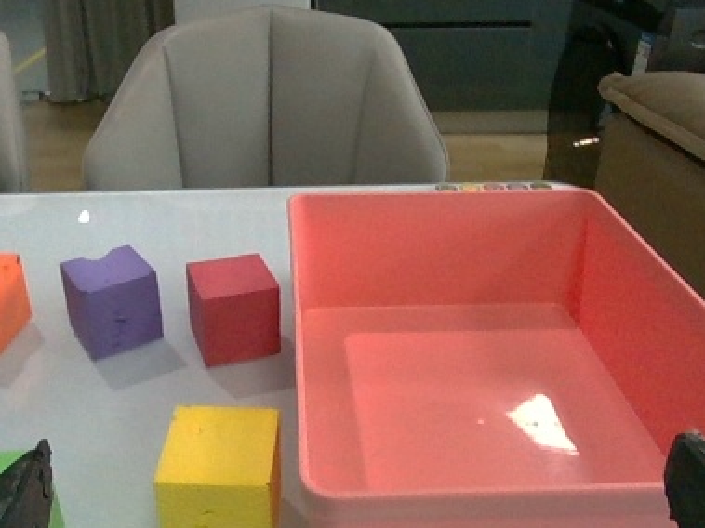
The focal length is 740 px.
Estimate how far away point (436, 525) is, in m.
0.319
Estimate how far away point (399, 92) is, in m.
0.976
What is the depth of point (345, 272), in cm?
61.7
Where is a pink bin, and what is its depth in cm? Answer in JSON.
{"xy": [505, 359], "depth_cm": 56.3}
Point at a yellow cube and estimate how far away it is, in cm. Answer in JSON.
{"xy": [220, 456], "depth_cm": 38.9}
